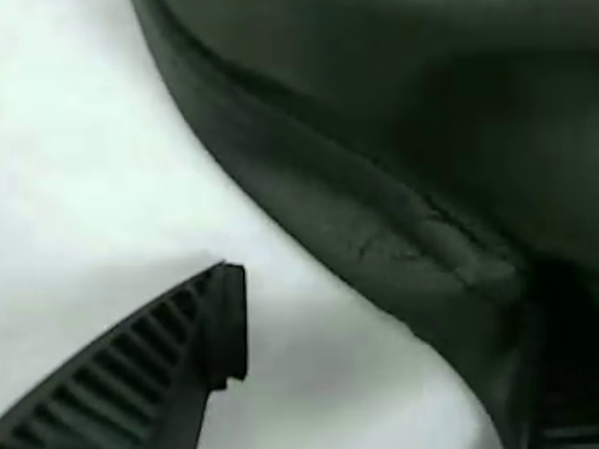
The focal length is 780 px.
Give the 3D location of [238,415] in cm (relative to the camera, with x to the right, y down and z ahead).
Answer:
(-1.1, 3.3, 13.9)

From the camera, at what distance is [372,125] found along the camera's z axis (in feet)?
0.371

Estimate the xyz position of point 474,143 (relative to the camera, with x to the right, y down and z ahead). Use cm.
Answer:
(2.5, -1.2, 11.2)

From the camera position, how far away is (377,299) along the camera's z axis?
12.4 centimetres

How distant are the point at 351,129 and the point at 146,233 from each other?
0.036 m

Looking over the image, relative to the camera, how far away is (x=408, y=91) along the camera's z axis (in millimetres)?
108

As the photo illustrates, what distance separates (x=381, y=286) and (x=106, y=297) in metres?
0.044

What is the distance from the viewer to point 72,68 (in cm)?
11.0

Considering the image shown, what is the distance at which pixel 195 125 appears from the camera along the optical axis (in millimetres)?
114

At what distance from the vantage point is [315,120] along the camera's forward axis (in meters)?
0.114

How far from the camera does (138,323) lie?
112 millimetres

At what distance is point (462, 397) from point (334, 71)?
63 mm

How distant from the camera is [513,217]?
4.61 inches

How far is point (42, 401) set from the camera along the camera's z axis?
9.6 cm

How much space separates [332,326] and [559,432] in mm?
46

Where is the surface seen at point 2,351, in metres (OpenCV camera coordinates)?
(-0.050, 0.021, 0.132)

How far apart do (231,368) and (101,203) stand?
0.033m
